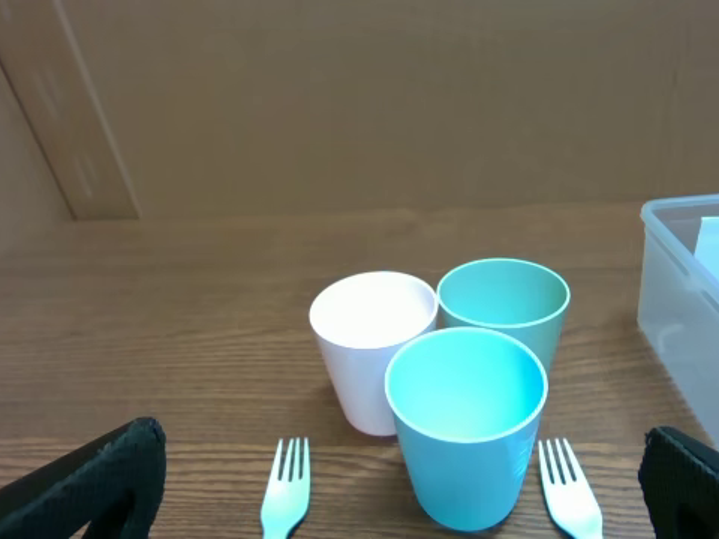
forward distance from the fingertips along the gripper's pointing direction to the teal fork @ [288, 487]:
12 centimeters
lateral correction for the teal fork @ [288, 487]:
Left
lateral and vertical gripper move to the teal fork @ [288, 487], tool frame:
7 centimeters to the left / 16 centimeters down
